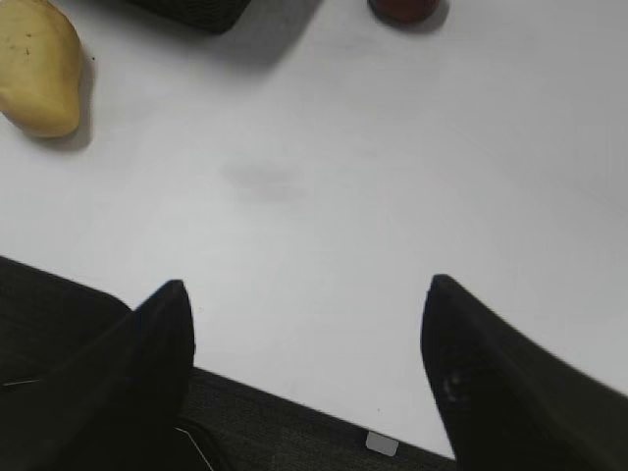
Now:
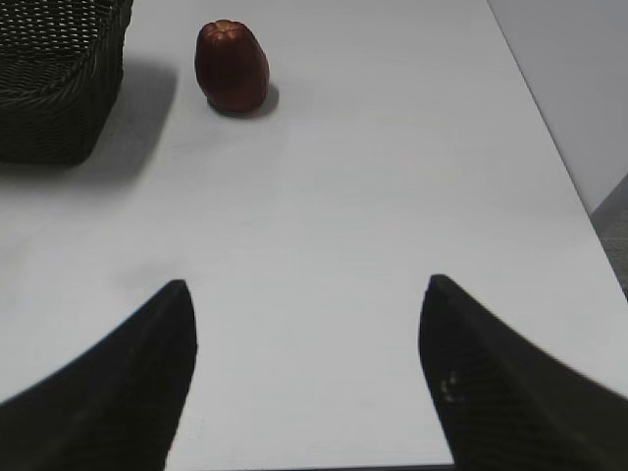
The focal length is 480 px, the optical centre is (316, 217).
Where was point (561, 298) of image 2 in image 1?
out of view
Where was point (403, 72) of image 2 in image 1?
[607, 22]
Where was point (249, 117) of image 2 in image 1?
[408, 30]
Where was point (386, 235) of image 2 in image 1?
[519, 214]
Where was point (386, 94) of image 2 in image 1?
[576, 44]
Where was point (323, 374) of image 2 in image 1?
[404, 339]
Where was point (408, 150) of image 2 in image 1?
[580, 122]
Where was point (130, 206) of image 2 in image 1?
[259, 97]
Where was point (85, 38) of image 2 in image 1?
out of view
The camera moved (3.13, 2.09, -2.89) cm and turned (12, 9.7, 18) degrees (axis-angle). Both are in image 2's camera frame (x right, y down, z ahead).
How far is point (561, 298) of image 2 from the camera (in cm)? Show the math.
Same point in image 1: out of view, so can't triangulate
Estimated depth ≈ 34.6 cm
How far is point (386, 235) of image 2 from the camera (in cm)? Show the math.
Same point in image 1: (519, 214)
Lens distortion: small
Corrected for the turn = (519, 214) rotated by (-12, -9.7, -18) degrees = (436, 264)
Disparity in x = 436 − 386 = 50 px
Pixels from centre = 436 − 316 = 120 px
Depth = (focal length × move right − pixels from centre × move ahead) ÷ disparity = (480 × 3.13 − 120 × (-2.89)) ÷ 50 = (1502.4 − (-346.8)) ÷ 50 = 1849.2 ÷ 50 = 37.0 cm
